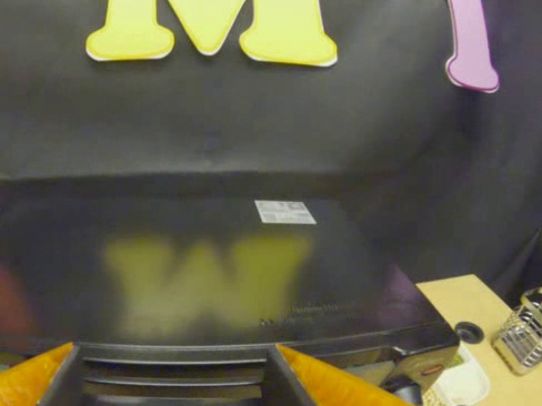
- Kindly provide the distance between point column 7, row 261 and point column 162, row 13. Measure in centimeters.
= 39.7
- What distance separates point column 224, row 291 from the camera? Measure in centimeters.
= 19.6
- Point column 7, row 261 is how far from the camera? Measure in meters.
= 0.187
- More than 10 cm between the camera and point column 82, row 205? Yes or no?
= yes
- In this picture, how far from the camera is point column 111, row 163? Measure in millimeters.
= 425
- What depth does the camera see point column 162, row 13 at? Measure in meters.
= 0.395
